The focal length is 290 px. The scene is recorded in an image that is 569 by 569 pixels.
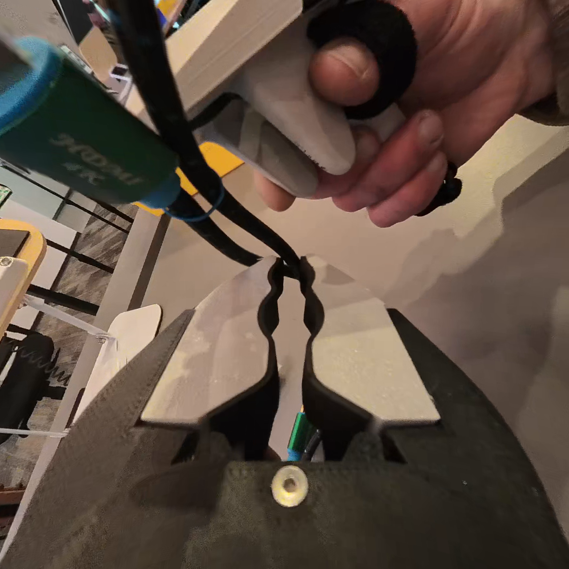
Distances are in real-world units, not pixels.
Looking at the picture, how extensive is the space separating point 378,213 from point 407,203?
0.018 meters

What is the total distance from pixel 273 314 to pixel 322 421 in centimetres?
4.1

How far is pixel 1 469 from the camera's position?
8.452 feet

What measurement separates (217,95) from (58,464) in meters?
0.091

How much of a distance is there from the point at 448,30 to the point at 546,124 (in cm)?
11.8

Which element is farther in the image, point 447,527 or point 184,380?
point 184,380

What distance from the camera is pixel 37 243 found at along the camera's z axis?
385 millimetres

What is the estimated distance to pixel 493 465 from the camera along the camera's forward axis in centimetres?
5.4

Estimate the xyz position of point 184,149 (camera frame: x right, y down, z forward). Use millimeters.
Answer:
(-22, -30, 65)

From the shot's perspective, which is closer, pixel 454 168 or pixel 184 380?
pixel 184 380

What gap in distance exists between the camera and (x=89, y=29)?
6.883 feet

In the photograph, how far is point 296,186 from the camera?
119 mm

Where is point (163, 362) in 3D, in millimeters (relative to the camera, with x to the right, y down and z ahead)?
(-31, 20, 77)

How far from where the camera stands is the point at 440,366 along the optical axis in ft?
0.241

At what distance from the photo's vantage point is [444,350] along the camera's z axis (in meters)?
0.189

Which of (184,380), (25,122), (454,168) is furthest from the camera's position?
(454,168)

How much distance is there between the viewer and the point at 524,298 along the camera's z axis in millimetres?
173

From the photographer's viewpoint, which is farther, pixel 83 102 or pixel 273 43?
pixel 273 43

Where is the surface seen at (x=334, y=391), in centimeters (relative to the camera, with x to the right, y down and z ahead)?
(1.2, 2.5, 6.8)

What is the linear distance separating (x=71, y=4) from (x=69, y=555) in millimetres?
2929

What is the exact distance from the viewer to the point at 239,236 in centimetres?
39.7

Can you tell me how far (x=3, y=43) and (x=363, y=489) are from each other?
0.082 meters

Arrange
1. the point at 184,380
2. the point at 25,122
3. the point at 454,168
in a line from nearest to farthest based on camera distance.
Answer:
the point at 25,122, the point at 184,380, the point at 454,168
